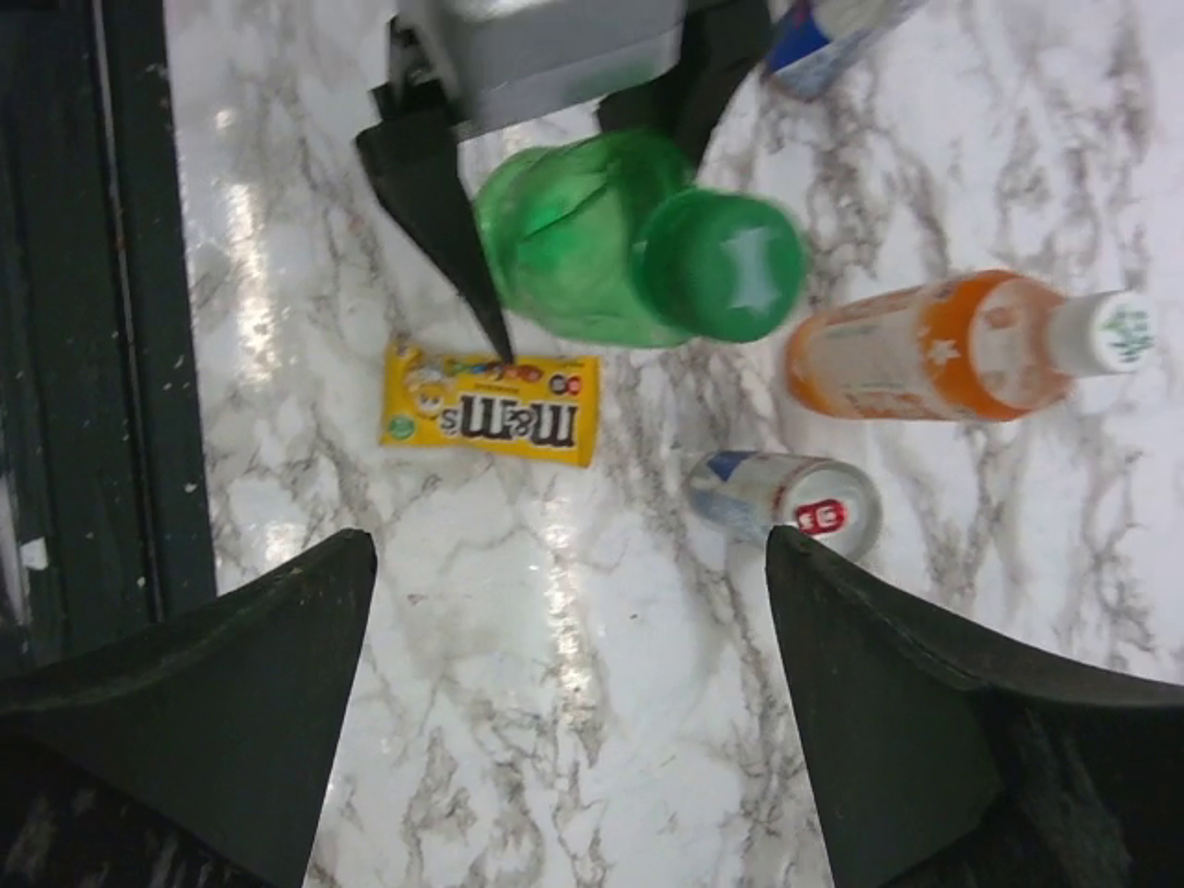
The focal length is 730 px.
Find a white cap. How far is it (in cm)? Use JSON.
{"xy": [1103, 332], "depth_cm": 25.1}
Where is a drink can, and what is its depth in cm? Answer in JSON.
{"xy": [746, 491], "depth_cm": 36.8}
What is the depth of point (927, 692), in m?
0.077
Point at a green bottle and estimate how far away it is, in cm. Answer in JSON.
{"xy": [611, 250], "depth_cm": 17.4}
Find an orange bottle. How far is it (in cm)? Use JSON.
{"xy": [988, 343], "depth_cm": 29.1}
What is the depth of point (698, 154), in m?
0.224
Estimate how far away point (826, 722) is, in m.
0.112
